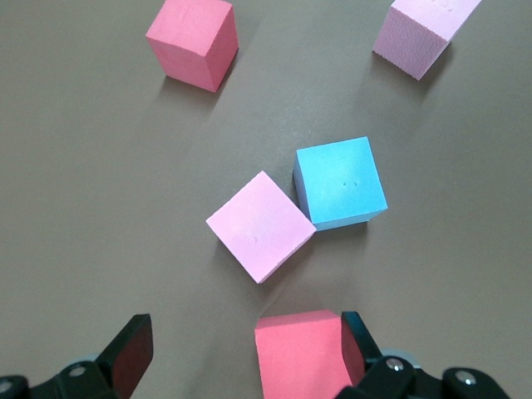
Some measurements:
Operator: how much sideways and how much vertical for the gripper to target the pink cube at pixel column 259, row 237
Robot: About 5 mm right and 23 mm up.
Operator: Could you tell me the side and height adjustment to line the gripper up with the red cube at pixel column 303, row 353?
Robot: I'd say 36 mm right and 54 mm down.
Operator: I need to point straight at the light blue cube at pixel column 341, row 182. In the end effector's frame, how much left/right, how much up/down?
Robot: Move 68 mm right and 64 mm up.
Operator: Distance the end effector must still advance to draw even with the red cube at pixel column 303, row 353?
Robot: About 55 mm along the axis.
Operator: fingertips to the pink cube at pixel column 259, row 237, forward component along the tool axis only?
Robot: Approximately 81 mm.
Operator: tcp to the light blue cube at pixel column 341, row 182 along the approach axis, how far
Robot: Roughly 92 mm.
